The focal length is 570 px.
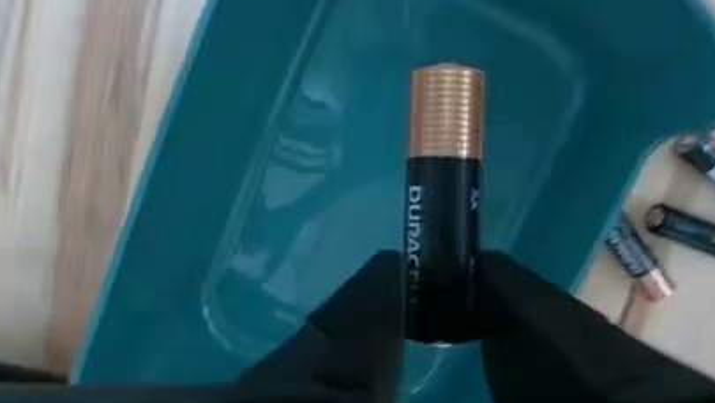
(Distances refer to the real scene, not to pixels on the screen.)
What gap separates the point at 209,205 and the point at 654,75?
0.170 m

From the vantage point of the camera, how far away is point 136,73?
237 mm

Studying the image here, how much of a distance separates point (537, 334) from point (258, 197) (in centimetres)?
18.8

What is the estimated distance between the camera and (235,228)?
0.249 metres

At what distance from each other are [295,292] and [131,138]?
9.6 centimetres

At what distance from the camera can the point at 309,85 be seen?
0.235 meters

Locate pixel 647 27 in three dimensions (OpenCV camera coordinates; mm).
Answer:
(94, -57, 179)

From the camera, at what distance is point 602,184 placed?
201mm

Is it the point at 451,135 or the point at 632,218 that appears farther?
the point at 632,218

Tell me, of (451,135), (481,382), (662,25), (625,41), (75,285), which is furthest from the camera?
(75,285)

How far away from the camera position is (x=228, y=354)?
261 millimetres

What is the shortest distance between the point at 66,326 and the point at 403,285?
0.225m

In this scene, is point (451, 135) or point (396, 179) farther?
point (396, 179)

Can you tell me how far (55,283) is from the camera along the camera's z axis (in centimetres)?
26.2

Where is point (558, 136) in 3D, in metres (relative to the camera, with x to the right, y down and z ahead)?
(0.085, -0.027, 0.237)

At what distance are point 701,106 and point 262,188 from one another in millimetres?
167

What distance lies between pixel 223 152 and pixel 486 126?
10.7cm

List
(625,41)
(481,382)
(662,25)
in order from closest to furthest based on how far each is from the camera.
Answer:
(662,25), (625,41), (481,382)

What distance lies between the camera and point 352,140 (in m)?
0.240

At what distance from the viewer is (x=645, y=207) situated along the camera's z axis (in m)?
0.246

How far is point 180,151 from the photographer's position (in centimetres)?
17.2

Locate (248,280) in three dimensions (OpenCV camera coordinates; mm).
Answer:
(-48, 34, 256)
